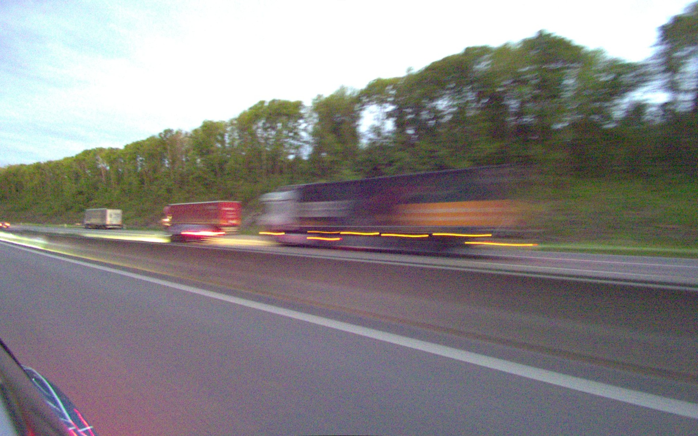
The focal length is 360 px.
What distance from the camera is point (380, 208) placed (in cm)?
1929

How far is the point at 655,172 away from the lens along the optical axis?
45446 mm

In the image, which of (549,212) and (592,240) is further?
(592,240)

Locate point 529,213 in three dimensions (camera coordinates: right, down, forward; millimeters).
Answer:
(7467, -150, 14579)

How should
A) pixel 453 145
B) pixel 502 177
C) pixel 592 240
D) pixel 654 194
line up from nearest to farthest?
pixel 502 177
pixel 592 240
pixel 654 194
pixel 453 145

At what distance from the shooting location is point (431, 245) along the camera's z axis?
17.5 m

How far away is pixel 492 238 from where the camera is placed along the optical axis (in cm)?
1604

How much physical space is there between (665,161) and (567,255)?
39739mm

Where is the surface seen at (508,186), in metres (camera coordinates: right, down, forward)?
(6.86, -1.23, 15.12)

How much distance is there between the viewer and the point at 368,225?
773 inches

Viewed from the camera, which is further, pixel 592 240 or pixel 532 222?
pixel 592 240

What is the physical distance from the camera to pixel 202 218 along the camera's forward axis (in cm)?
4586

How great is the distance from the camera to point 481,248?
1595 centimetres

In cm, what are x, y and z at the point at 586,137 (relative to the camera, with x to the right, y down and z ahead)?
(3231, -1031, 4833)

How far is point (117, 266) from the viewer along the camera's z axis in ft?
39.8

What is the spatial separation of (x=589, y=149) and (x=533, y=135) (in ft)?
23.5

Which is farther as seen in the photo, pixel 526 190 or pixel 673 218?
pixel 673 218

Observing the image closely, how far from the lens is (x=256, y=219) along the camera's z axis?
67.9 meters

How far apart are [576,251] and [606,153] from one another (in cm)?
3628

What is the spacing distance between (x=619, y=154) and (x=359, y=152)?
132 ft

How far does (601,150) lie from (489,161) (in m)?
14.2

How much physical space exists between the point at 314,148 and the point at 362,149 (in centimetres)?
997

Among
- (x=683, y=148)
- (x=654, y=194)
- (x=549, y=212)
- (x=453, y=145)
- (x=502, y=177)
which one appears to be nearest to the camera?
(x=549, y=212)
